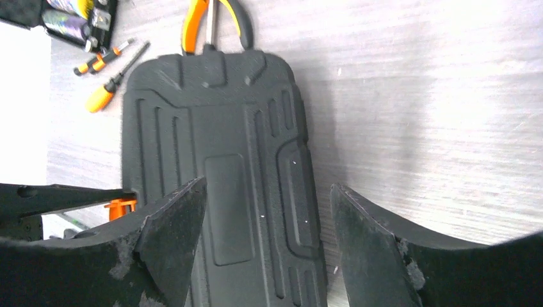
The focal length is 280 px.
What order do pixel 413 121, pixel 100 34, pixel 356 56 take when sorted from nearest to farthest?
1. pixel 413 121
2. pixel 356 56
3. pixel 100 34

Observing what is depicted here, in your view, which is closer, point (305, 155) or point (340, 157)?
point (305, 155)

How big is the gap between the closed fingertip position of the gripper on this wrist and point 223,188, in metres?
0.07

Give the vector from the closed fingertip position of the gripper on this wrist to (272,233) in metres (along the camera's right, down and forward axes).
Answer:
(0.002, 0.043, 0.059)

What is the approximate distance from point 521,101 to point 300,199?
0.568 ft

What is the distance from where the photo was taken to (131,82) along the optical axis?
20.7 centimetres

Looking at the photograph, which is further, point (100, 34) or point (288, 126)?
point (100, 34)

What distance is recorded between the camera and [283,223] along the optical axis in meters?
0.21

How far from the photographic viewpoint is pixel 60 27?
51.6 cm

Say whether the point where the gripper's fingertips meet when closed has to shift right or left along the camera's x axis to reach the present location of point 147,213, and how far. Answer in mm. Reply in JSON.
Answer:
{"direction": "left", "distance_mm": 40}

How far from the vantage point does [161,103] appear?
0.676ft

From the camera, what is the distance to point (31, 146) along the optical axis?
0.69m

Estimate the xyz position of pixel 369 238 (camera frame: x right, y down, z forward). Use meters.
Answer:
(0.031, 0.027, 0.090)

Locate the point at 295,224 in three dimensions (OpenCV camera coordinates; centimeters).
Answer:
(1.7, 5.3, 21.1)

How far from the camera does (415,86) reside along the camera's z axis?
0.762 feet

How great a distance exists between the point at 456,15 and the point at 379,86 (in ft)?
0.25

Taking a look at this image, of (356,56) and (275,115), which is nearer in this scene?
(275,115)

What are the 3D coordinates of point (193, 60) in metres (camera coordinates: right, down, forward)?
(-0.062, -0.073, 0.214)

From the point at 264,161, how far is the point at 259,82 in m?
0.06

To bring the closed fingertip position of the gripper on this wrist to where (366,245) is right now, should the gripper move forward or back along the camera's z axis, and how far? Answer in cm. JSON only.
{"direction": "back", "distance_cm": 5.8}

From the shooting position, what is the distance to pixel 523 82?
19.5 centimetres

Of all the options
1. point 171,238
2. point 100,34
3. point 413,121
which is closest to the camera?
point 171,238

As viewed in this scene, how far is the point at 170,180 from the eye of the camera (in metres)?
0.20

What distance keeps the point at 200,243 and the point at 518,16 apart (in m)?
0.28

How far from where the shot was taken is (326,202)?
27.7cm

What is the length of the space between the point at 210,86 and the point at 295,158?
8.6cm

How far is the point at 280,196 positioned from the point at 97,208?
0.48 meters
